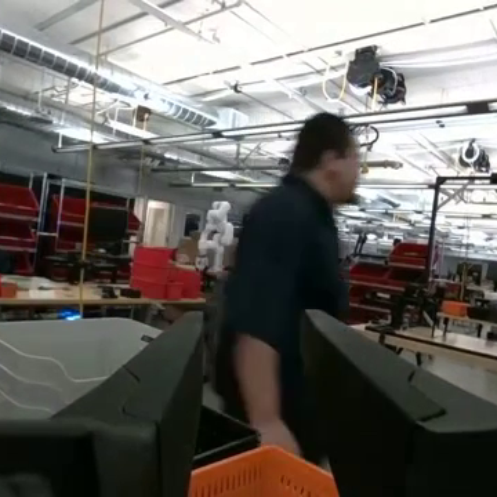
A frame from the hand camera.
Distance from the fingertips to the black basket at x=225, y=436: 37.6 cm.
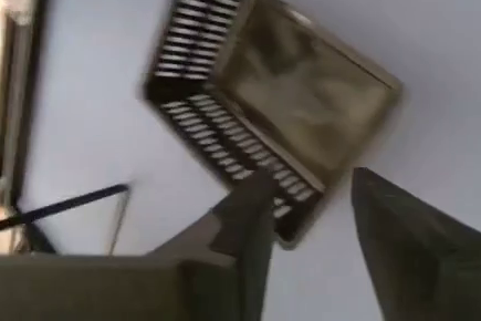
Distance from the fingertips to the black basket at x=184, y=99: 18.8 cm.
